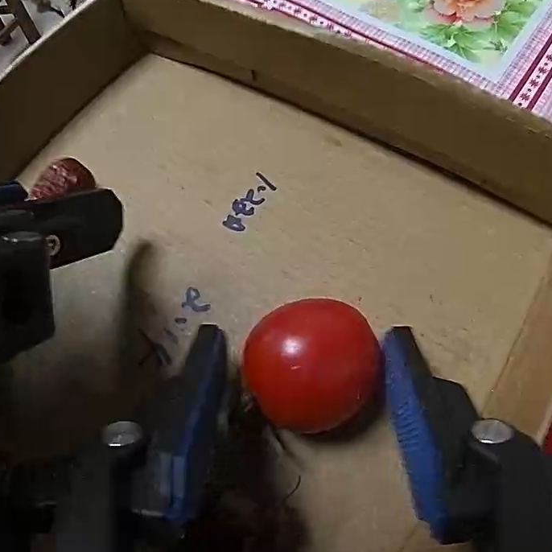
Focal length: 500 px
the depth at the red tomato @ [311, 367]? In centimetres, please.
Around 9.7 centimetres

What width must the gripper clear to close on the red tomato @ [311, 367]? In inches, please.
Around 1.2 inches

